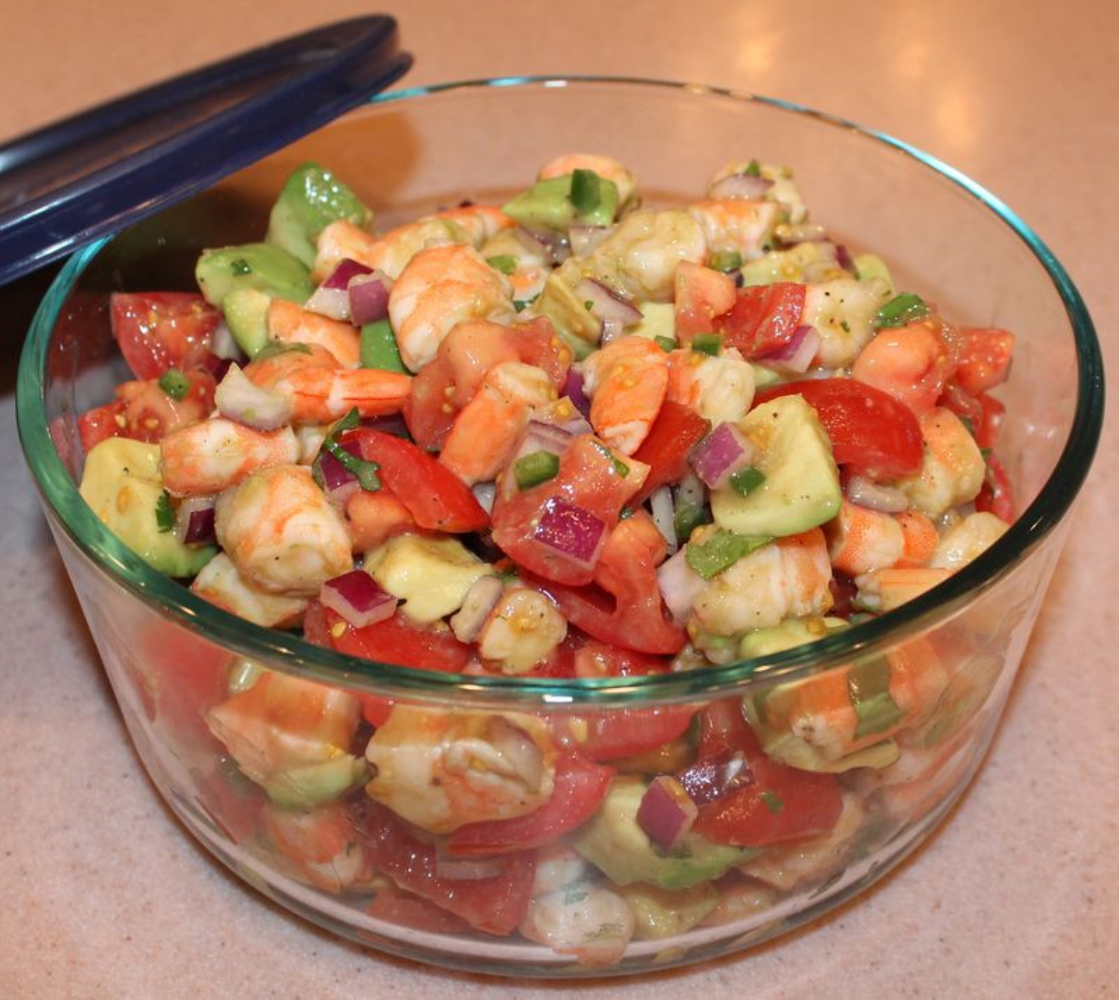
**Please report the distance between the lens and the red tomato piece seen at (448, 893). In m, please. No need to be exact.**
About 0.33 metres from the camera.

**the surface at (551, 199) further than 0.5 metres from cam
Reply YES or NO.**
NO.

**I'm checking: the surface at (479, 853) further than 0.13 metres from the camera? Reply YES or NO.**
YES.

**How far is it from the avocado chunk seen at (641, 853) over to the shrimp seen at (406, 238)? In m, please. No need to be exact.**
Best guess: 0.14 metres.

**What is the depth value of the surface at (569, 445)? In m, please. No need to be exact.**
Estimated at 0.35 metres.

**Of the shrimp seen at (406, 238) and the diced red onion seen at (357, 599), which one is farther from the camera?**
The shrimp, by depth.

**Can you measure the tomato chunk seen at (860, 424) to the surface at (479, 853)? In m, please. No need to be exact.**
0.10 metres

